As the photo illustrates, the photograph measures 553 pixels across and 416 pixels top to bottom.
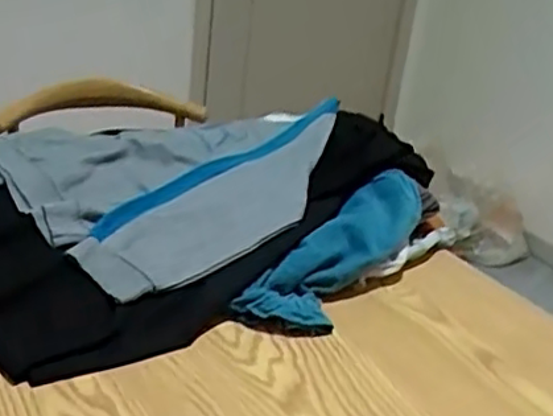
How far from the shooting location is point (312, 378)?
24.82 inches

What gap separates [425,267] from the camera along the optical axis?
0.85 meters

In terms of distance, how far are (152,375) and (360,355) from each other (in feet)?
0.62

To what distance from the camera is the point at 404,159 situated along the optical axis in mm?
913

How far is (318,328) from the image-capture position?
687 mm

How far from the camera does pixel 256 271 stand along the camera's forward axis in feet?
2.35

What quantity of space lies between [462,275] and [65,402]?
47.9 cm

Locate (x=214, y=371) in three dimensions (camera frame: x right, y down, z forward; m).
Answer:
(-0.052, 0.137, 0.615)

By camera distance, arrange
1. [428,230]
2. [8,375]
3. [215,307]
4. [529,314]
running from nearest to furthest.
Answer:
[8,375], [215,307], [529,314], [428,230]

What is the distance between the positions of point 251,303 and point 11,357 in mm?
219

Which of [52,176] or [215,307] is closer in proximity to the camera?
[215,307]

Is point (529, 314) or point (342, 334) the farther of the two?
point (529, 314)

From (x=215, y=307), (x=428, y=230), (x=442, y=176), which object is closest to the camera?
(x=215, y=307)

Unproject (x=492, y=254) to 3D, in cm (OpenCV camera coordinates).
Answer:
(74.4, 16.2, 265.4)

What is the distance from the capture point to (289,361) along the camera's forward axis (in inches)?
25.51

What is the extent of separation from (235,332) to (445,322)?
213mm

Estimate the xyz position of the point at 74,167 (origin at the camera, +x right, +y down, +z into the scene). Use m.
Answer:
(-0.236, -0.048, 0.851)

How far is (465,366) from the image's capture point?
0.68 meters

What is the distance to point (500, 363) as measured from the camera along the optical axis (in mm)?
700

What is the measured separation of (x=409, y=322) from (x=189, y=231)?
0.24 m

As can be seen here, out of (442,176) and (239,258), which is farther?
(442,176)

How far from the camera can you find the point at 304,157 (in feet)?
2.99

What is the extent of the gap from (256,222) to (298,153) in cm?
17.1
